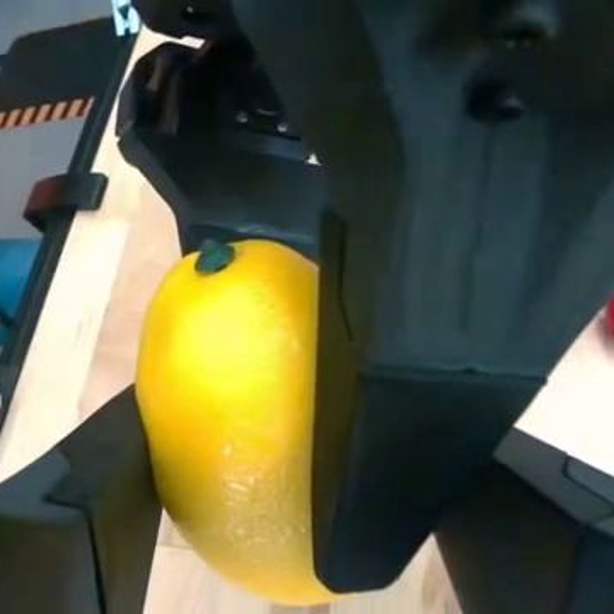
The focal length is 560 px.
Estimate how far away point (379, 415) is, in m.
0.064
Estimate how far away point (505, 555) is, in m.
0.075
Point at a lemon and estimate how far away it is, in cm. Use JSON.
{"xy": [225, 364], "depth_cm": 7.9}
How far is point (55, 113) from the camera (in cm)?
188.7
